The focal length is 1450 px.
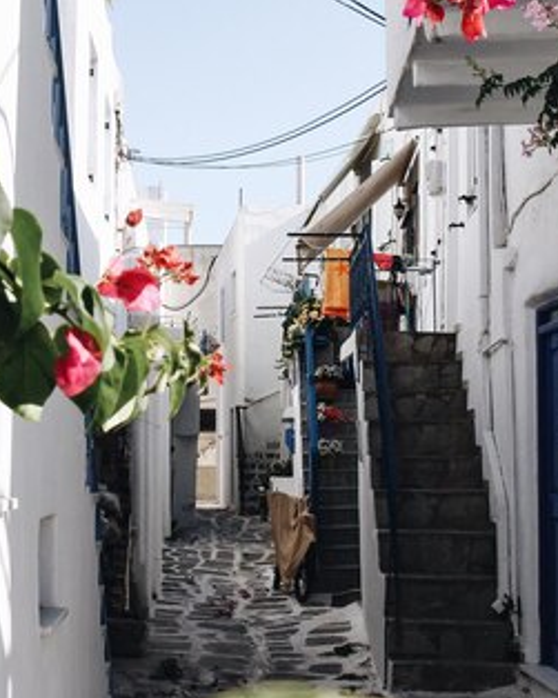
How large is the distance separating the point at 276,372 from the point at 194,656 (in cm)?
2029

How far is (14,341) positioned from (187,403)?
23247mm

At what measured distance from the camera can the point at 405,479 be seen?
36.0 feet

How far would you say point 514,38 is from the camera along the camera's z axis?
21.7 feet

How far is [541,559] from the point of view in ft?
30.2

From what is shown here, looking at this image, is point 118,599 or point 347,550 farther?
point 347,550

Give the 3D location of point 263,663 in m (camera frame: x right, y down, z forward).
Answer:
(-0.11, 2.27, 10.62)

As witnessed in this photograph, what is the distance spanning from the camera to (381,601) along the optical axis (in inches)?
388

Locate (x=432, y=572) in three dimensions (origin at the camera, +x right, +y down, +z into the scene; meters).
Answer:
(1.07, 1.55, 10.19)

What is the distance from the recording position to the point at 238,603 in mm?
14314

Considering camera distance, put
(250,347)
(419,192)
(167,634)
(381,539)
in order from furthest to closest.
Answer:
(250,347) > (419,192) > (167,634) > (381,539)

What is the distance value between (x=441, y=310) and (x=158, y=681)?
5.31m

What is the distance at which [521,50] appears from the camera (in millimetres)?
6878

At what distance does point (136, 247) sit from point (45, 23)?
1042 cm

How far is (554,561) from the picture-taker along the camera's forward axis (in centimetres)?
905

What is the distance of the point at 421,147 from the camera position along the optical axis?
602 inches

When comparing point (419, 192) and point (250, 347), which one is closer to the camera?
point (419, 192)

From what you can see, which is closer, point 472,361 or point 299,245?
point 472,361

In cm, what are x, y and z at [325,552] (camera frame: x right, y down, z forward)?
(45, 198, 1427)

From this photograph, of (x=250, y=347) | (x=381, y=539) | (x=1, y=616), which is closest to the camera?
(x=1, y=616)

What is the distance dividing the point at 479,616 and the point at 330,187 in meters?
12.3

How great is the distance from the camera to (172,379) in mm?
3705

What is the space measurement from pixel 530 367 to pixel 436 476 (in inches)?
75.6
